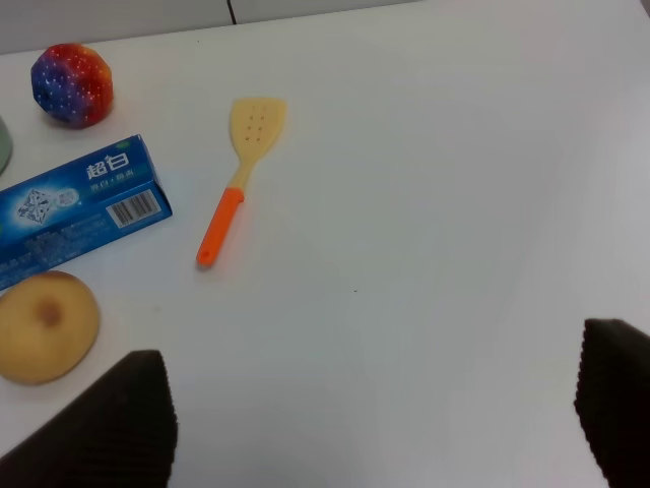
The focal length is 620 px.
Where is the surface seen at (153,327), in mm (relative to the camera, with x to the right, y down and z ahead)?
(-126, 60, 451)

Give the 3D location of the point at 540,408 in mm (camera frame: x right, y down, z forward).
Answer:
(133, 102, 390)

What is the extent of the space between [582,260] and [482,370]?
0.12m

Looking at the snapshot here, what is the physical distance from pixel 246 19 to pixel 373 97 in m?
0.20

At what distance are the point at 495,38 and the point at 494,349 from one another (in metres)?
0.35

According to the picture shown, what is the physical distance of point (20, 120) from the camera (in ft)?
2.01

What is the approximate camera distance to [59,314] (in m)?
0.42

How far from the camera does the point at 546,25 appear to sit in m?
0.63

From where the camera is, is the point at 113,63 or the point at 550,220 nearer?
the point at 550,220

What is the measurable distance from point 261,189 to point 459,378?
9.04 inches

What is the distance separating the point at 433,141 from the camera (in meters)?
0.54

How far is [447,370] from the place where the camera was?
0.41 metres

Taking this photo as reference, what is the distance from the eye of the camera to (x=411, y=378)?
40.6 cm

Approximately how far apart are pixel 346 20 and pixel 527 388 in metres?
0.44

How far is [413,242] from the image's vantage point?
0.47 metres

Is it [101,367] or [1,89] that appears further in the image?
[1,89]

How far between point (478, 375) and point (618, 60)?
1.202ft

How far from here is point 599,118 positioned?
0.55 metres

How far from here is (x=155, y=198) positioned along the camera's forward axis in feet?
1.58

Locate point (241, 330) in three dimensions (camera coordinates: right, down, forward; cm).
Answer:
(-6.2, 6.2, 44.4)

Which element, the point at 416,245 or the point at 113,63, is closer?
the point at 416,245
